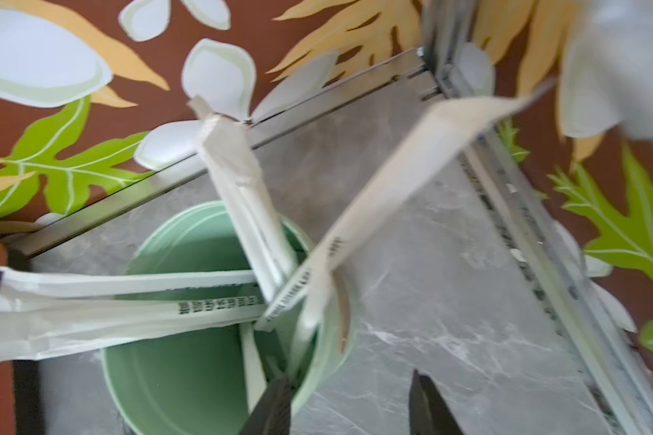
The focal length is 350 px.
- the straw holder located at [167, 385] along-axis offset from fingertips: 5.8 cm.
- fingertip-to-straw holder located at [167, 385] lateral offset: 9.0 cm left.
